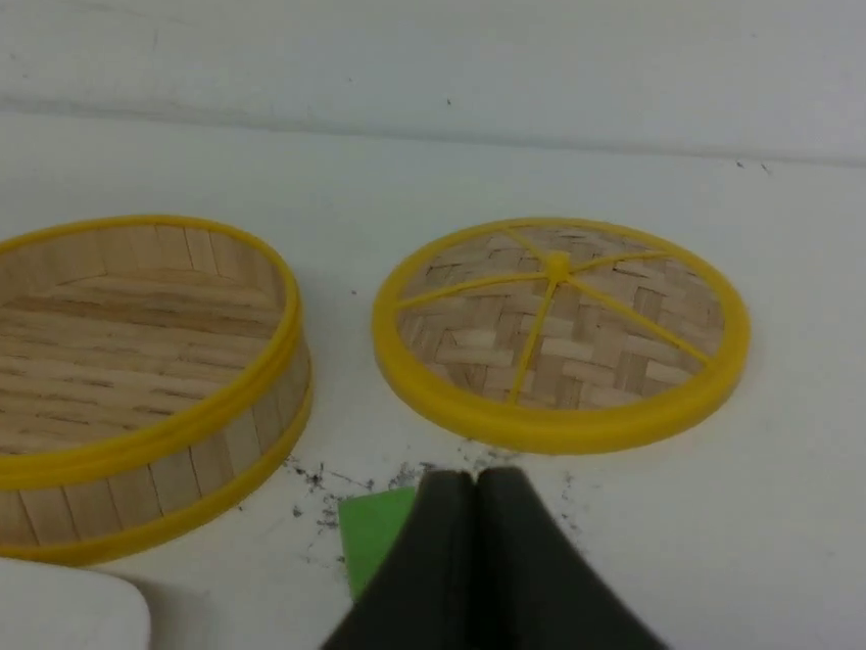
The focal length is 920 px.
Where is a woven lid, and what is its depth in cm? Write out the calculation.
Position in the image: (562, 329)
Edge pixels: (375, 335), (748, 335)
Size in the image = 748 - 375 = 373 px
Physical size ≈ 20.6 cm
Distance = focal length * physical size / size in the image = 920 * 20.6 / 373 = 50.8 cm
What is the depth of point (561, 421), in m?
0.458
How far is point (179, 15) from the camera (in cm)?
79.2
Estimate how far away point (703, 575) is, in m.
0.398
